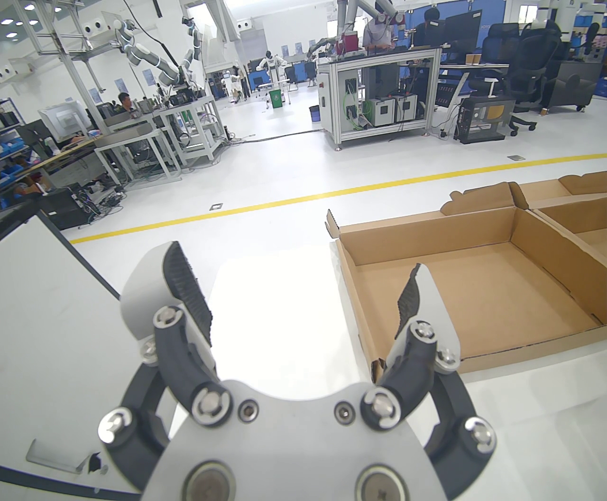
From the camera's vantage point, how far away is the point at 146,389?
0.234 ft

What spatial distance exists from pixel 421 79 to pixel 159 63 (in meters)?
3.227

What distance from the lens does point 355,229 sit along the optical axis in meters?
0.402

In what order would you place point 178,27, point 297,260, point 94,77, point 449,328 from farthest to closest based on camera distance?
point 178,27 > point 94,77 > point 297,260 > point 449,328

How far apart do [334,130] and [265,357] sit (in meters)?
3.043

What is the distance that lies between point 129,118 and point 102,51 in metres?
1.195

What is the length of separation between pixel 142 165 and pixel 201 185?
1.628 m

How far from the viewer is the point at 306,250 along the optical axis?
0.465 metres

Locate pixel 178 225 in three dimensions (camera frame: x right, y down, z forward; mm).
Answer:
(-1102, -263, 2104)

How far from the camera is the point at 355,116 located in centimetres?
279.7

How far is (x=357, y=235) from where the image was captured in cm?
39.6

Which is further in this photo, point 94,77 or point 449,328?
point 94,77

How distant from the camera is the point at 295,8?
14.885ft

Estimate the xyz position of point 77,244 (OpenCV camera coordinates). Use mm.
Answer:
(-2175, -90, 2141)

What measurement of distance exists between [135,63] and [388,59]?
286.1 centimetres

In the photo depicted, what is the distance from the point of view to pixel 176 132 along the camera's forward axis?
326.2 cm

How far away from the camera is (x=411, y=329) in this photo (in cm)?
7.9

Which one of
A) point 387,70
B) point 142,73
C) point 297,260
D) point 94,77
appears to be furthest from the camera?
point 142,73

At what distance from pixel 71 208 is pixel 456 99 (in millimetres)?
4505

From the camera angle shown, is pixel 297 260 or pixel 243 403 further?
pixel 297 260

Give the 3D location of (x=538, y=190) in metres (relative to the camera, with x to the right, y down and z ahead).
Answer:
(0.587, -0.152, 0.503)

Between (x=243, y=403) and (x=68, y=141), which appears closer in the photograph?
(x=243, y=403)

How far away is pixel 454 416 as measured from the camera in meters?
0.064
